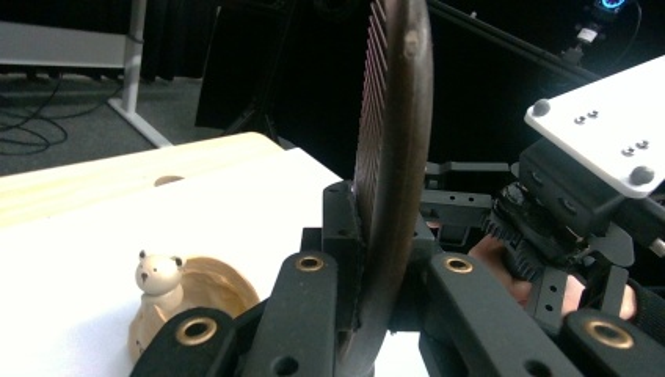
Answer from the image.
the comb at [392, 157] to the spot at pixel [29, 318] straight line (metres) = 0.32
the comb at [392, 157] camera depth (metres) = 0.06
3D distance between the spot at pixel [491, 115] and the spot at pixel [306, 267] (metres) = 1.28
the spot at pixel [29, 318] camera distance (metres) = 0.25
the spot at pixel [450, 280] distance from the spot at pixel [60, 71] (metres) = 2.21
